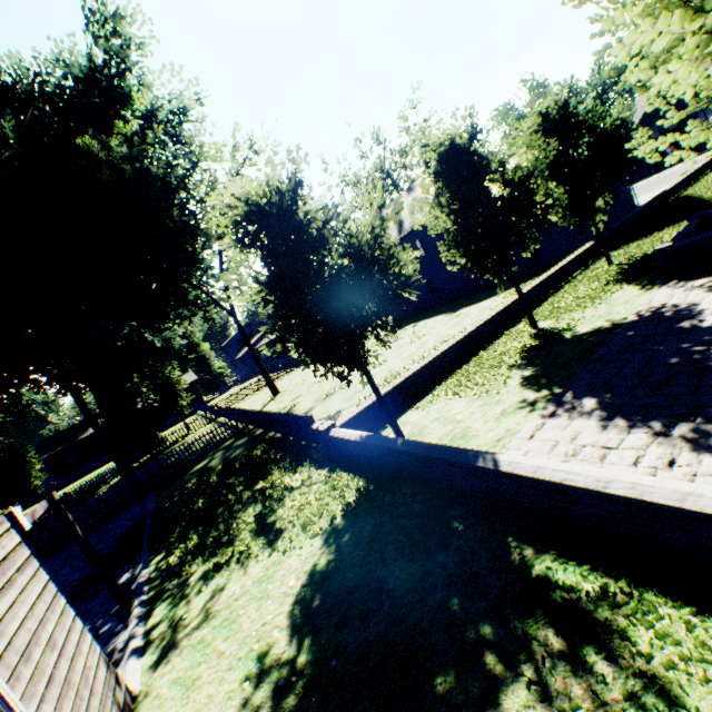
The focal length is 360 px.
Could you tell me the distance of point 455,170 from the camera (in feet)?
38.1

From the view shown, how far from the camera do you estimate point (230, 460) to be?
54.5 feet

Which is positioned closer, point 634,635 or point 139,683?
point 634,635

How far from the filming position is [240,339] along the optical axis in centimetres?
7581

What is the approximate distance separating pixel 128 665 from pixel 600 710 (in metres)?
7.33

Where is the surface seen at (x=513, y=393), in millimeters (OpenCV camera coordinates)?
(3973, 941, 8984)

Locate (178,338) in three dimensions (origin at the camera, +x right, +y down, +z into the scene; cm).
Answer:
(-3227, -314, 6475)

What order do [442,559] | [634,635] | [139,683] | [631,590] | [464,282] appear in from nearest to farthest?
[634,635]
[631,590]
[442,559]
[139,683]
[464,282]

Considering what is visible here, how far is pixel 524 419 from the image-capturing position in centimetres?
759

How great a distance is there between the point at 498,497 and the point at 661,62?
5.37 metres

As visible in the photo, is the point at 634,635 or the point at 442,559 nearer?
the point at 634,635

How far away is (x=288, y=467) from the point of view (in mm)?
11766

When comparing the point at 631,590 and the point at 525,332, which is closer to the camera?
the point at 631,590

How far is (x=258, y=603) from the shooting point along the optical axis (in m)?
6.25

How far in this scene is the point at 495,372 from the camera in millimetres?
10836

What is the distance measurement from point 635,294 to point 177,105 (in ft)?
111

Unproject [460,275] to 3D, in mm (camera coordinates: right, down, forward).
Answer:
(8606, -6673, 29453)

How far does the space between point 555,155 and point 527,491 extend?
620 inches

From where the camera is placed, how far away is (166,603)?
772cm

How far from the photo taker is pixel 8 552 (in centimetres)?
480

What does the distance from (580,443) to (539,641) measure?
3.44 meters

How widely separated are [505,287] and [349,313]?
61.9 feet

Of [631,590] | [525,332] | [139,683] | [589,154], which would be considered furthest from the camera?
[589,154]
